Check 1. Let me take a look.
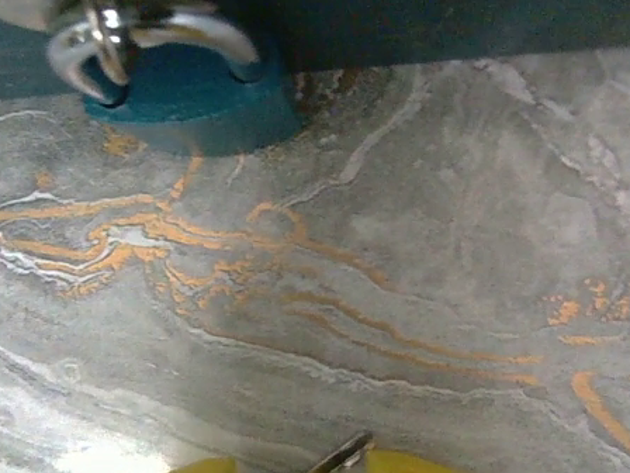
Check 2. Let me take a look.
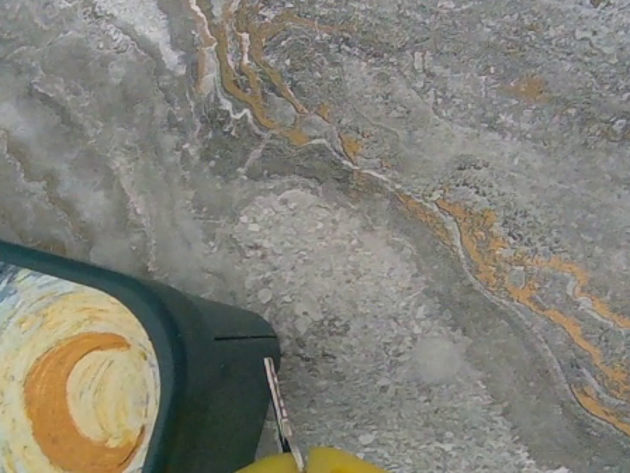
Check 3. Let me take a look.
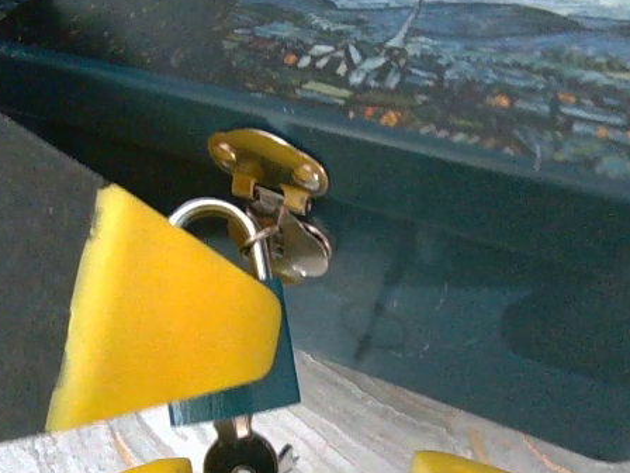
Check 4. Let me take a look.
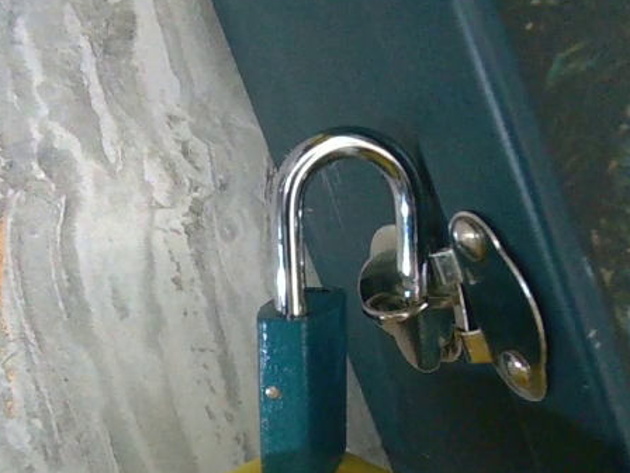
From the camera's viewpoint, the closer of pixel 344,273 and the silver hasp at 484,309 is the silver hasp at 484,309.
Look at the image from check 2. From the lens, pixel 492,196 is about fourteen centimetres away.
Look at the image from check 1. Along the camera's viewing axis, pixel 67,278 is nine centimetres out.
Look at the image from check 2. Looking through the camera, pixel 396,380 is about fourteen centimetres away.
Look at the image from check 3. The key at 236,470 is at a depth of ten centimetres.
